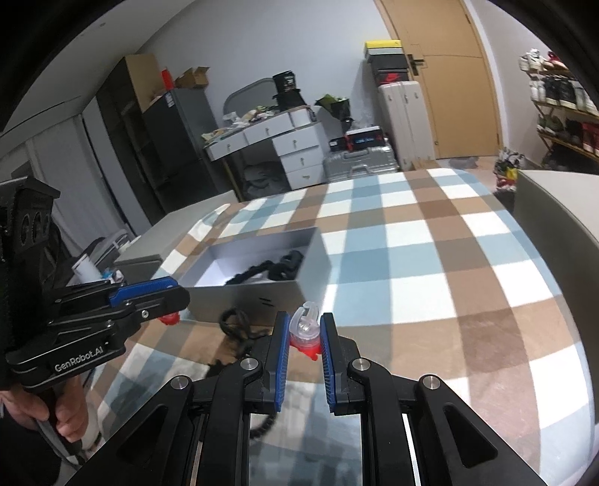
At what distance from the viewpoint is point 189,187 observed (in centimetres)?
198.8

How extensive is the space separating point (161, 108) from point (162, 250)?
193.7 centimetres

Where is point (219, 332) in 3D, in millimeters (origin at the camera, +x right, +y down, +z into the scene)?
(-109, 92, 267)

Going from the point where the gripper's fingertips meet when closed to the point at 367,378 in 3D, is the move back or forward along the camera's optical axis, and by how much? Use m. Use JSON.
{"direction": "back", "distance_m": 0.059}

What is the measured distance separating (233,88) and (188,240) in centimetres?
203.6

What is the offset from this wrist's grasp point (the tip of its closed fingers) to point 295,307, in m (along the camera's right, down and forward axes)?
(-0.011, 0.009, 0.090)

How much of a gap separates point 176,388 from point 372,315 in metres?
0.194

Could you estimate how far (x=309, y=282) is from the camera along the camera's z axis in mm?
221

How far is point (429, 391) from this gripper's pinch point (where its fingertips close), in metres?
0.081

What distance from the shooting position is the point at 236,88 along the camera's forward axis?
1.705m

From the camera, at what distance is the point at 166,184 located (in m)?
2.092

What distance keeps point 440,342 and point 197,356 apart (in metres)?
0.264

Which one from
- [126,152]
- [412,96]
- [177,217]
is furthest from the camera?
[126,152]

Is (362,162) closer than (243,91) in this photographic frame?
Yes

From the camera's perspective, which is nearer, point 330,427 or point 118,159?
point 330,427

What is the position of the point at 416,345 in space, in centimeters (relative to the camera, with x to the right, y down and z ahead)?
(9.6, 7.5, 17.5)

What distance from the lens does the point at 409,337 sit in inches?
7.24

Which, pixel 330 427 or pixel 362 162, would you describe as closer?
pixel 330 427

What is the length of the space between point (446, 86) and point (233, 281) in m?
2.259

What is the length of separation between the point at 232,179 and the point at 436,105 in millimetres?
2008

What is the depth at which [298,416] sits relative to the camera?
0.157 meters

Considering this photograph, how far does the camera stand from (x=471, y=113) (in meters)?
1.363

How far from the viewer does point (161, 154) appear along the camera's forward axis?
1.805 m

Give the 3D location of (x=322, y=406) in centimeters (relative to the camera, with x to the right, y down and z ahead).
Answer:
(1.4, 11.8, 15.9)

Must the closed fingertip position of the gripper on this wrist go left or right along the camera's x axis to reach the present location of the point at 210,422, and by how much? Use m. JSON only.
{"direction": "left", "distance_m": 0.028}

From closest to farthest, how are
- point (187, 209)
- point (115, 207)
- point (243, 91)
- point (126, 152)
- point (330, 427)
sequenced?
point (330, 427) → point (187, 209) → point (243, 91) → point (126, 152) → point (115, 207)

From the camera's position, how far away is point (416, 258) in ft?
0.857
